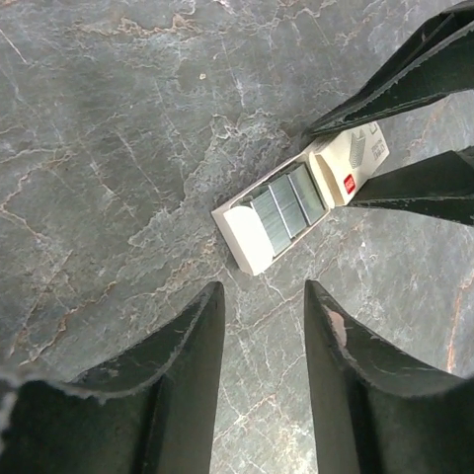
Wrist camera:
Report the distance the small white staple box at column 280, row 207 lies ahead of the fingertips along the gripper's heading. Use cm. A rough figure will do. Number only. 5
